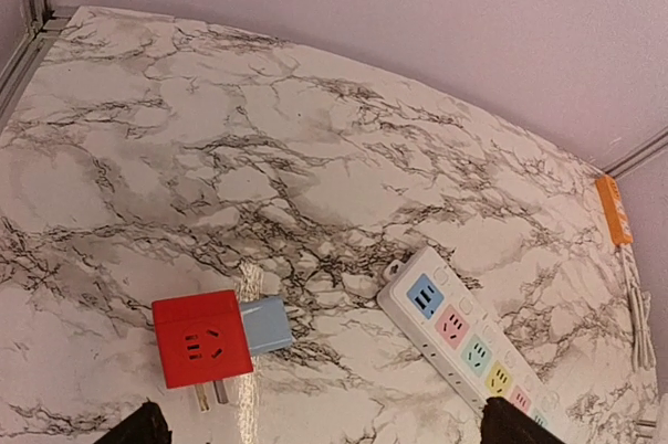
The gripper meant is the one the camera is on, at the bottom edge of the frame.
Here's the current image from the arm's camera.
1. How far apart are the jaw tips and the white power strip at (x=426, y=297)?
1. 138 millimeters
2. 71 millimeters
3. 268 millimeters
3. 268 millimeters
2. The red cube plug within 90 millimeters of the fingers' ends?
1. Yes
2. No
2. No
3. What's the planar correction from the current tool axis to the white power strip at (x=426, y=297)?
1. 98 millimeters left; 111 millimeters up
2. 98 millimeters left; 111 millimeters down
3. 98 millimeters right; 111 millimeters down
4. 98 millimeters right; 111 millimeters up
3. 98 millimeters right; 111 millimeters down
